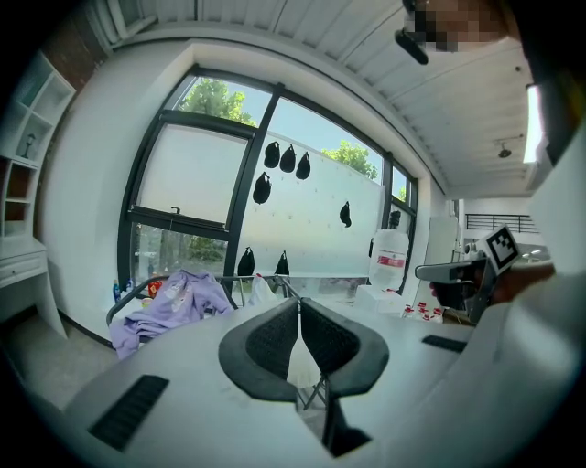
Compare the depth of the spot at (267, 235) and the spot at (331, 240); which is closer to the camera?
the spot at (267, 235)

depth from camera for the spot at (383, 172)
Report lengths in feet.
5.6 ft

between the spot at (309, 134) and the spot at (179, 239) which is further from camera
the spot at (309, 134)

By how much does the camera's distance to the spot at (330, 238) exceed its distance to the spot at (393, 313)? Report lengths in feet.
2.0 ft

